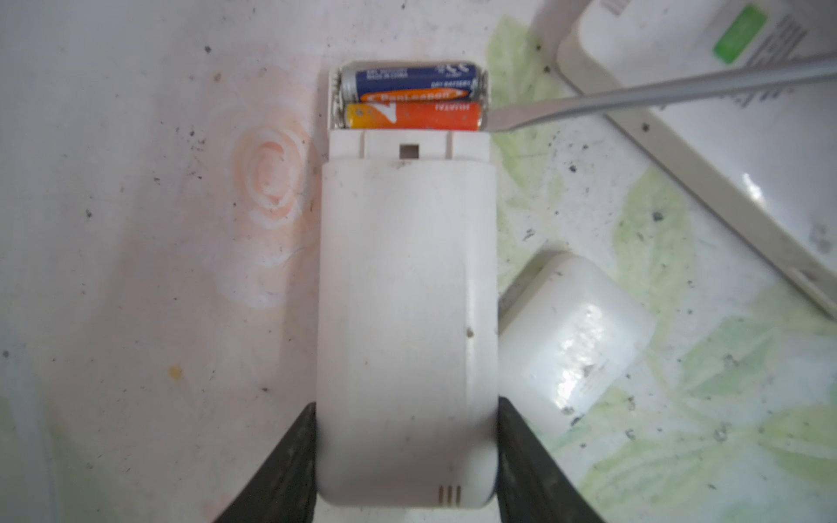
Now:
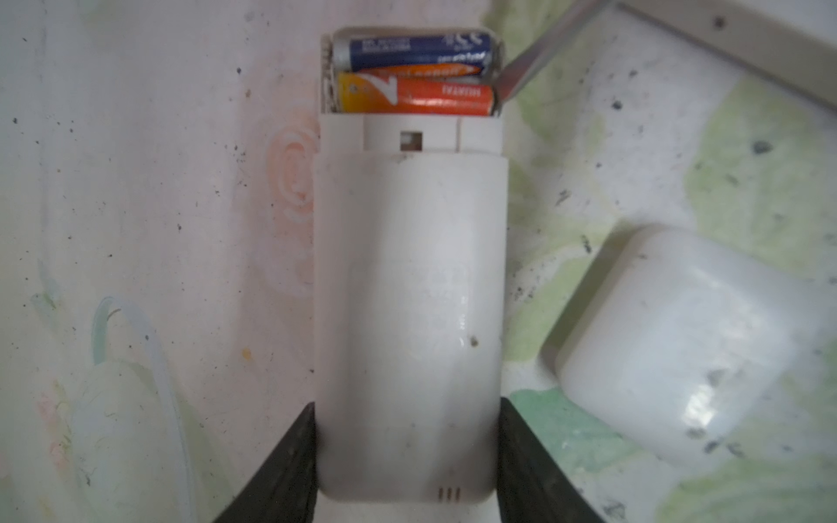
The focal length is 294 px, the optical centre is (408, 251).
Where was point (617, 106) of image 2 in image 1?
[573, 169]
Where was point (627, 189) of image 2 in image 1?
[575, 234]
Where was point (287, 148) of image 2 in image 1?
[263, 146]
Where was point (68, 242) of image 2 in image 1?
out of view
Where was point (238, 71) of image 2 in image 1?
[207, 49]
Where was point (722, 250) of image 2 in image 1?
[632, 286]
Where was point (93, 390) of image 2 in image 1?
out of view
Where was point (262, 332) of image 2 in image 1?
[202, 347]
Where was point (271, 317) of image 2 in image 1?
[218, 329]
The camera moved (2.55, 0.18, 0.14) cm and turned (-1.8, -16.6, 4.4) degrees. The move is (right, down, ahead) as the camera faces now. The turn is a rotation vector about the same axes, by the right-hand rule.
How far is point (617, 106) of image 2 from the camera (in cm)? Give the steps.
In image 1: (573, 169)
Lens distortion: small, but non-square pixels can throw off triangulation
Depth ≈ 8.1 cm
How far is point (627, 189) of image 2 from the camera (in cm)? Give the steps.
In image 1: (575, 234)
Lens distortion: small
With the camera's turn undone = (575, 234) rotated by (1.8, 16.6, -4.4) degrees = (712, 199)
Disparity in x = 712 - 627 = 85 px
Pixels from centre = 712 - 408 = 304 px
Depth = (focal length * move right - pixels from centre * move ahead) / disparity = (294 * 2.55 - 304 * 0.14) / 85 = (749.7 - 42.56) / 85 = 707.14 / 85 = 8.3 cm
